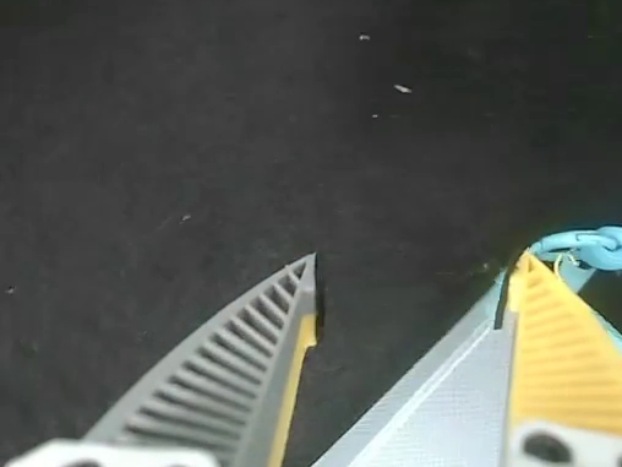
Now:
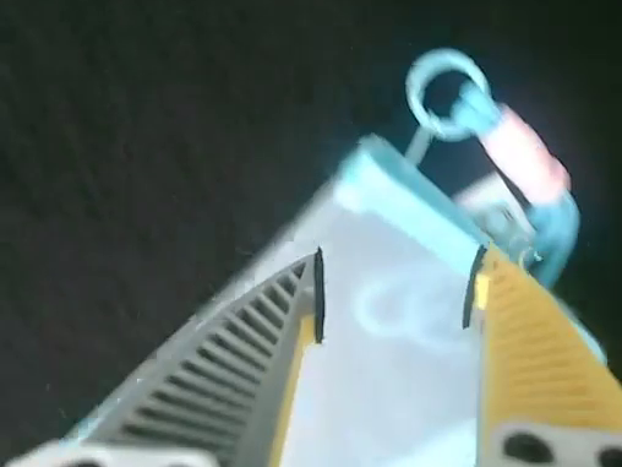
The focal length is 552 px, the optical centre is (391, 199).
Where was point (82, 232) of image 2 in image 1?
out of view
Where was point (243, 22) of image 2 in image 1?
hidden
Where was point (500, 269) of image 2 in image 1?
moved
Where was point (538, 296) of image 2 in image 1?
on the gripper
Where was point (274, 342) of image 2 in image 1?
on the gripper
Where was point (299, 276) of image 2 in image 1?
on the gripper
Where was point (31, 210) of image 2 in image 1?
out of view
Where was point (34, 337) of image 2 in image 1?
out of view
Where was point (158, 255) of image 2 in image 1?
out of view
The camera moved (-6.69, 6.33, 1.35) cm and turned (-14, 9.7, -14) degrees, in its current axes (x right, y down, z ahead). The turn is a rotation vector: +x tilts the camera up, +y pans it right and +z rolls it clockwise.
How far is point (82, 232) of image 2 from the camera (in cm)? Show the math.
Same point in image 1: out of view, so can't triangulate
Depth by eye ≈ 22.5 cm
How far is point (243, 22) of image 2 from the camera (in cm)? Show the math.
Same point in image 1: hidden, so can't triangulate
Depth by eye ≈ 19.6 cm
